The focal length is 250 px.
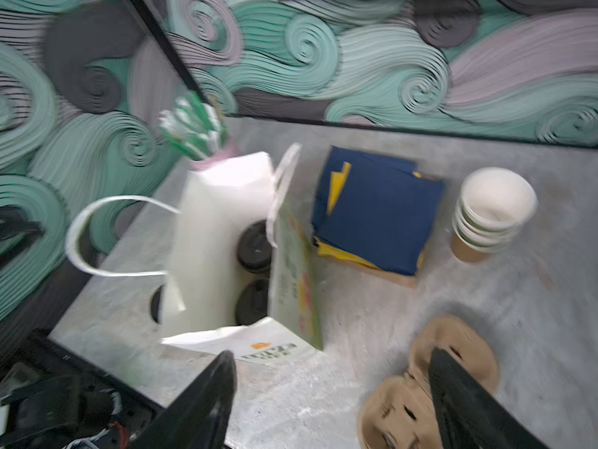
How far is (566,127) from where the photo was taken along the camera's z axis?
49.1 centimetres

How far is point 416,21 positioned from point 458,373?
2.015ft

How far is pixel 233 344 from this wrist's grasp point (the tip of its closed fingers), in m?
0.22

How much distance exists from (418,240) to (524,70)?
1.296 feet

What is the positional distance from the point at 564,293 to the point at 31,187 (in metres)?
1.07

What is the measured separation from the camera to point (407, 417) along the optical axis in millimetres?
347

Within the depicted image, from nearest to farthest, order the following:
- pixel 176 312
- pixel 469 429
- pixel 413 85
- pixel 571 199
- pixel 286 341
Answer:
pixel 469 429
pixel 176 312
pixel 286 341
pixel 571 199
pixel 413 85

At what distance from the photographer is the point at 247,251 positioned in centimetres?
42.8

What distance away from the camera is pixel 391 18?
0.49 metres

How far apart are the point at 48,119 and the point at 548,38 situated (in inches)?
40.32

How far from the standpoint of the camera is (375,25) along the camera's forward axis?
517 mm

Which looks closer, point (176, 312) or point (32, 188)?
point (176, 312)

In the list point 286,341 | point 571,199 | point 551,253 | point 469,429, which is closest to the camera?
point 469,429

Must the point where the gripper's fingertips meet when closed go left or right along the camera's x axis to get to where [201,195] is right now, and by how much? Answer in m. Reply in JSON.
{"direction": "left", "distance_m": 0.143}

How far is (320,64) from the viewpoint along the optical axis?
25.27 inches

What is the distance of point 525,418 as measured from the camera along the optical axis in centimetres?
32.2

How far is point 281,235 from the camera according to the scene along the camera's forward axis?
1.034ft

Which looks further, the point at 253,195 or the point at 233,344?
the point at 253,195

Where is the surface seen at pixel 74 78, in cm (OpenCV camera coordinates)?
(-50.6, -31.3, 65.0)

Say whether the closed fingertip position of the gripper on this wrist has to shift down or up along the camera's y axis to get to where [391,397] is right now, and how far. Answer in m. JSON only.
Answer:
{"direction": "down", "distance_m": 0.184}

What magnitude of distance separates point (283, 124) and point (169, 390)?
67.1cm

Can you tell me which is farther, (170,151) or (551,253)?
(170,151)

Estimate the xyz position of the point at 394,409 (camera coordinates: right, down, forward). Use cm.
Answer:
(13.9, 25.1, 35.4)

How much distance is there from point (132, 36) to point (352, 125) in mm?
623

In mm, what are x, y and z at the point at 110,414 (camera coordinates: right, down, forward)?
(-327, 311, 497)

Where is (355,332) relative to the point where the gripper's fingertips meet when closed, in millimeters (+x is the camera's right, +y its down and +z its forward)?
(93, 132, 354)

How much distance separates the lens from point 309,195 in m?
0.63
